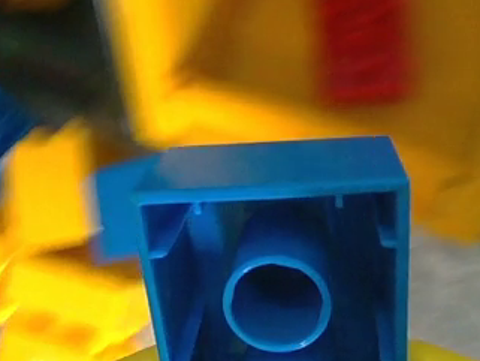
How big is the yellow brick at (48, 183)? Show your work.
True size ≈ 4.4 cm
Endpoints: (45, 132), (53, 249)
Size in pixels = √((53 - 45)² + (249 - 132)²) = 117 px
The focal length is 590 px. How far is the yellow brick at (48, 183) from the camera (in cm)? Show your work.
Distance from the camera = focal length × true size / size in pixels = 590 × 4.4 / 117 = 22.2 cm
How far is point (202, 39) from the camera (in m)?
0.212
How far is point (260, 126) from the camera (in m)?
0.185
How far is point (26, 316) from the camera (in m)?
0.213
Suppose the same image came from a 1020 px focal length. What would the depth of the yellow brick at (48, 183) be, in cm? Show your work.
Distance from the camera = focal length × true size / size in pixels = 1020 × 4.4 / 117 = 38.4 cm
